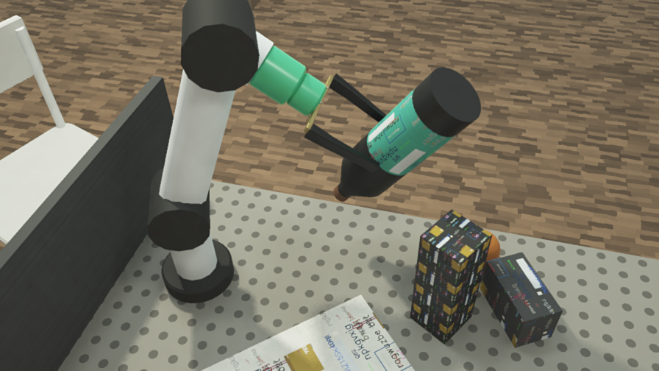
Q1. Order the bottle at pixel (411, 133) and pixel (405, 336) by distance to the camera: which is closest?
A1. Looks like the bottle at pixel (411, 133).

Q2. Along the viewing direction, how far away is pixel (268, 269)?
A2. Its depth is about 1049 mm.

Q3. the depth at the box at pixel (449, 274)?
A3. Somewhere near 821 mm.

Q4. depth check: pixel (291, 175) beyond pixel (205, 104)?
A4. yes

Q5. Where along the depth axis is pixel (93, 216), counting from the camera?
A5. Roughly 939 mm from the viewpoint.

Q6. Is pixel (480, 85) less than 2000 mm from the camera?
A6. no

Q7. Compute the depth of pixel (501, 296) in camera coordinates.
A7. 930 mm.

